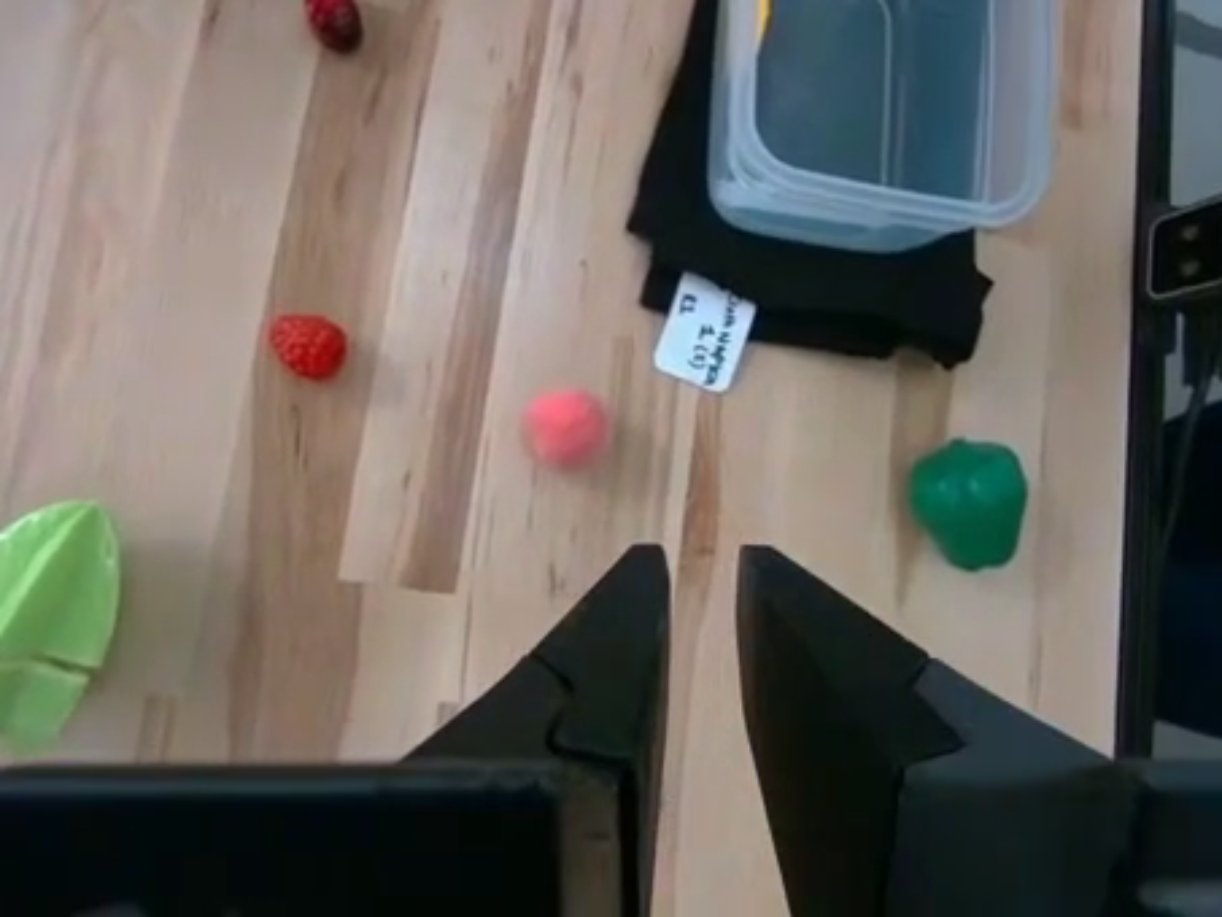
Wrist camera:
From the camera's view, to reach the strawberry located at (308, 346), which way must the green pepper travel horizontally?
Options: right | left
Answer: left
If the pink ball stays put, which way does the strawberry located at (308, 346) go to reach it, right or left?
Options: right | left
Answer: right
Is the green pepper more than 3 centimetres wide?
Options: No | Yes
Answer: Yes
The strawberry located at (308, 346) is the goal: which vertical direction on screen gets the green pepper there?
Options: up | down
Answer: up
